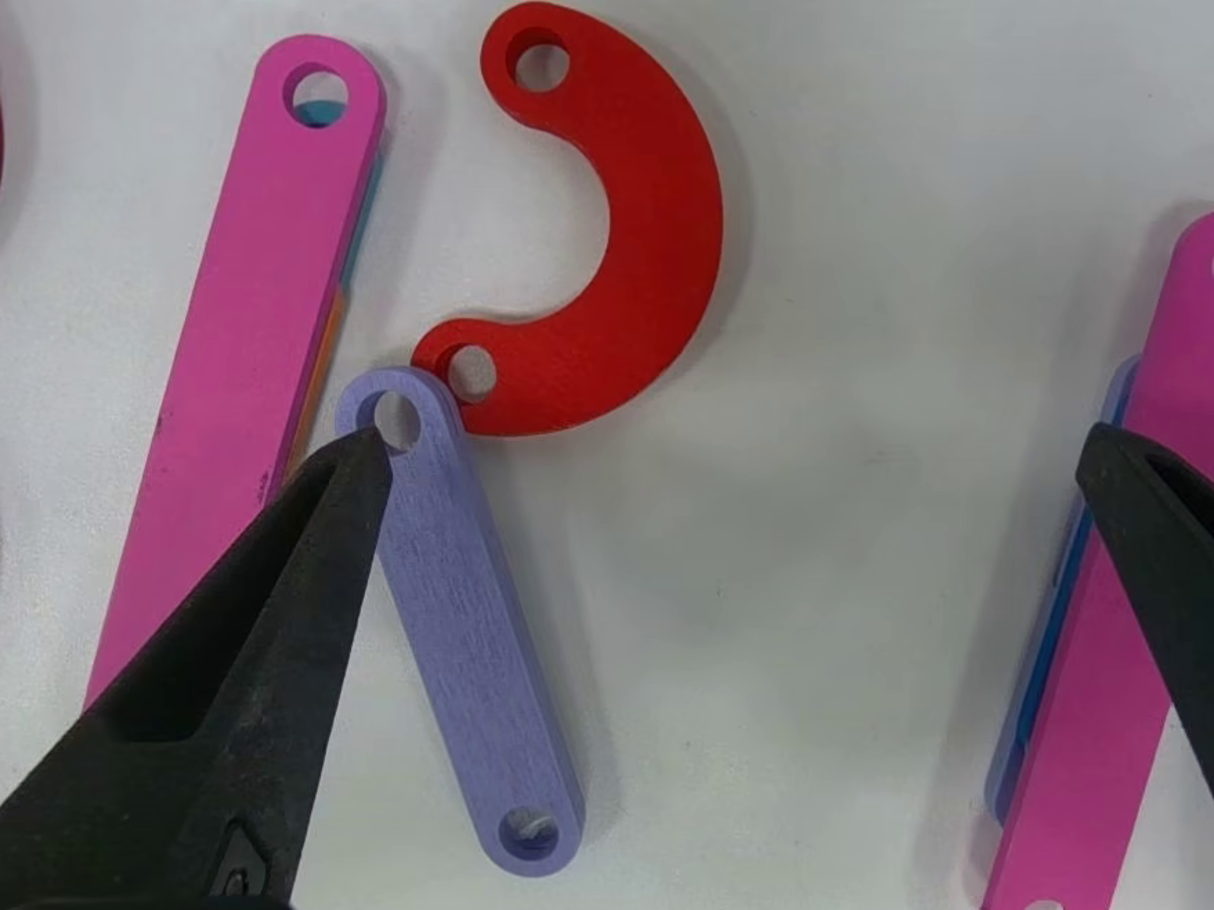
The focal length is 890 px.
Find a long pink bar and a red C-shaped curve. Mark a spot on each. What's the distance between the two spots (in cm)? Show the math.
Long pink bar: at (237, 361), depth: about 13.8 cm
Red C-shaped curve: at (613, 248), depth: about 14.3 cm
Gap across the image: about 6.1 cm
Depth gap = 14.3 - 13.8 = 0.5 cm
Distance = sqrt(gap across the image^2 + depth gap^2) = sqrt(6.1^2 + 0.5^2) = 6.1 cm
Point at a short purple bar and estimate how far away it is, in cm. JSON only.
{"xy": [461, 624], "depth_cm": 14.6}
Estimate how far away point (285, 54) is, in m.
0.13
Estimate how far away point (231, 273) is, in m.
0.14
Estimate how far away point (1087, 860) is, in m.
0.15
